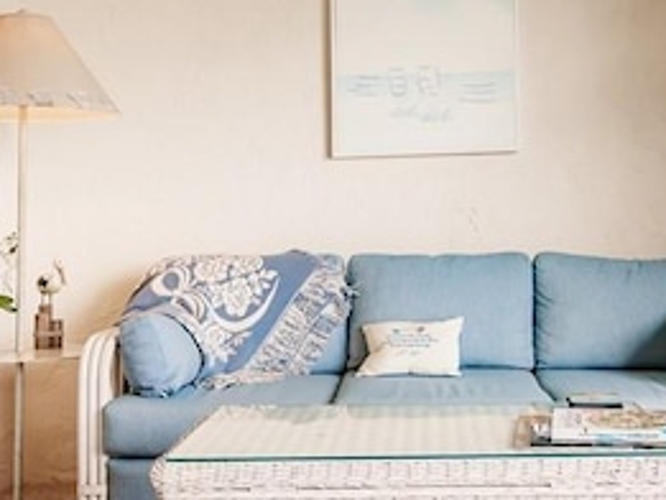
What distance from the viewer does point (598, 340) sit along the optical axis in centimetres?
346

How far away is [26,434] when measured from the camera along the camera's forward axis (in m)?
4.12

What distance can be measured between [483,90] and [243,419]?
200cm

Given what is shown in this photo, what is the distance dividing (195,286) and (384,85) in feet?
3.48

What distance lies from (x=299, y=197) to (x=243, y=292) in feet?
2.06

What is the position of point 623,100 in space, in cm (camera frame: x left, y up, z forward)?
(-108, 56, 384)

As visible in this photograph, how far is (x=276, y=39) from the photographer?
3.99m

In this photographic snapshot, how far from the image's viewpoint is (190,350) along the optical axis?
3.27m

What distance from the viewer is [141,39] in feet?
13.3

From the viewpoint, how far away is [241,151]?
13.2 ft

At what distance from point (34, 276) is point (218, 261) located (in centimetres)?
91

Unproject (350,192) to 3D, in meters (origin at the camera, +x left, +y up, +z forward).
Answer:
(-0.07, 0.21, 3.98)

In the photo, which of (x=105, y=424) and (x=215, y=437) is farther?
(x=105, y=424)

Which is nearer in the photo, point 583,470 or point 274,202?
point 583,470

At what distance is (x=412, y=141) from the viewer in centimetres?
391

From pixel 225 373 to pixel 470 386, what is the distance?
0.76 metres

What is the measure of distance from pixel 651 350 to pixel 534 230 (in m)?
0.69

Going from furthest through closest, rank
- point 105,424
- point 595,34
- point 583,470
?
1. point 595,34
2. point 105,424
3. point 583,470

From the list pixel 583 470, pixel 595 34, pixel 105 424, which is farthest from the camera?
pixel 595 34

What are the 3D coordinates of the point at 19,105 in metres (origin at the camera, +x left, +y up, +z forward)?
(0.92, 0.43, 3.35)

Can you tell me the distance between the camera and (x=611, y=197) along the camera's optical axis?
152 inches

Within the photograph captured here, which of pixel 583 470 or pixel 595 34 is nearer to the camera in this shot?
pixel 583 470

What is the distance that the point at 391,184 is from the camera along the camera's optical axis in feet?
13.0
